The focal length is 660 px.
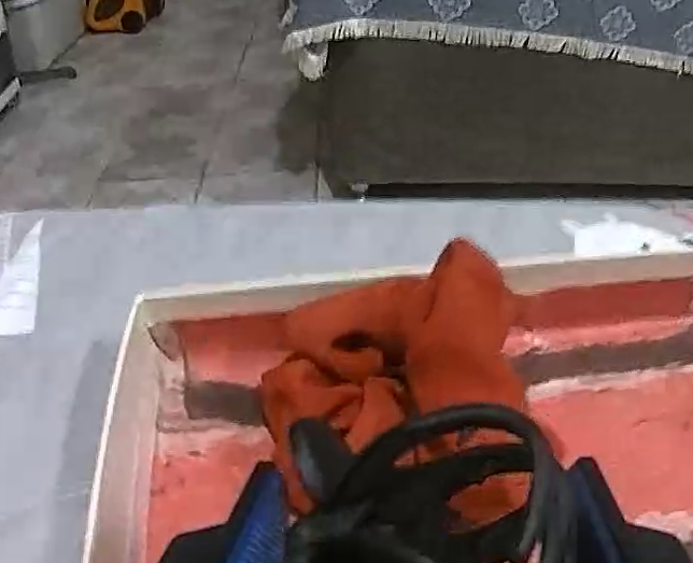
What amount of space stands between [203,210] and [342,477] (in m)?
0.203

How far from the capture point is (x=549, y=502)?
0.097 m

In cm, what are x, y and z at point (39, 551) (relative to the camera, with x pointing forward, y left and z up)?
(17.1, 9.3, -7.8)

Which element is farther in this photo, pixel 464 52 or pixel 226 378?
pixel 464 52

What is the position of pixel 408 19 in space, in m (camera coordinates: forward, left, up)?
(1.225, -0.112, 0.512)

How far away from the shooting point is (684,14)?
3.898 ft

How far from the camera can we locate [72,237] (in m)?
0.285

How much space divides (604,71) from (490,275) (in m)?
1.318

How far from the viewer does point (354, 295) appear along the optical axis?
198mm

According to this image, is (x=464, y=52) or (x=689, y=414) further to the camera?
(x=464, y=52)

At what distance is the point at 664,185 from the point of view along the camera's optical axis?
150.6 centimetres

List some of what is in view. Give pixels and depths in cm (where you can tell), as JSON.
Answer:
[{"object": "tray", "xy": [119, 409], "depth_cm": 18.1}, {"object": "orange scrunchie", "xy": [399, 346]}]

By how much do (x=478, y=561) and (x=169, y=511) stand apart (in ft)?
0.360

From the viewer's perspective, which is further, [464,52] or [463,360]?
[464,52]

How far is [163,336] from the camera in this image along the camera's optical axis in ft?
0.715

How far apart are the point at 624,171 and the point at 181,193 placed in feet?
3.652

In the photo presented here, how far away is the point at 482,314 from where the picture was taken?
15.8 centimetres

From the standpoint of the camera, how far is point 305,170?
1726 mm
